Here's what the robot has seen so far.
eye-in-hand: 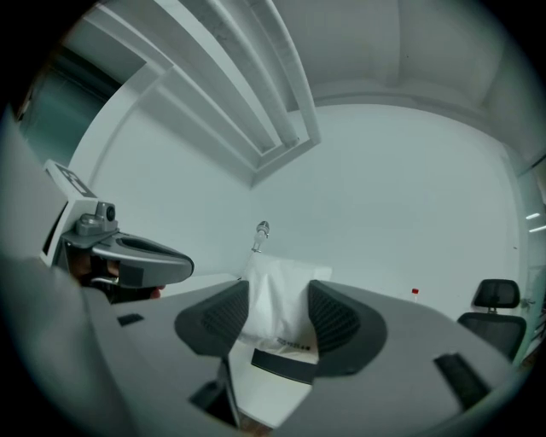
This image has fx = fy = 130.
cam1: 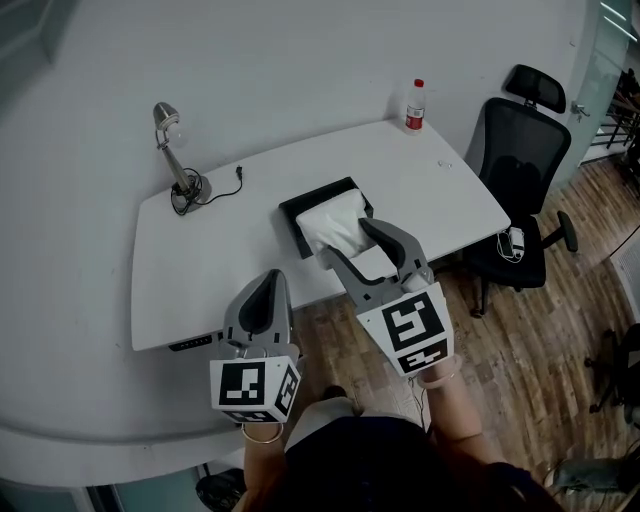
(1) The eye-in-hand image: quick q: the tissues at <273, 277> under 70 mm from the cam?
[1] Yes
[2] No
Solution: [2]
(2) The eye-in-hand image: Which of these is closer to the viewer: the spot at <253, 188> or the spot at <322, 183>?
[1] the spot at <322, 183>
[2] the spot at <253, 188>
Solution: [1]
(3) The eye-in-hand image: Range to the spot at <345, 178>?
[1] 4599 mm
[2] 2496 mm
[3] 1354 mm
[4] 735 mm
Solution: [4]
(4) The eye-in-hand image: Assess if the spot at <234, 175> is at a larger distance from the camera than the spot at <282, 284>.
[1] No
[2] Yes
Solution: [2]
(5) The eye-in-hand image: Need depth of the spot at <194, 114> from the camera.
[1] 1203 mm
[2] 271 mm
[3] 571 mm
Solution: [3]
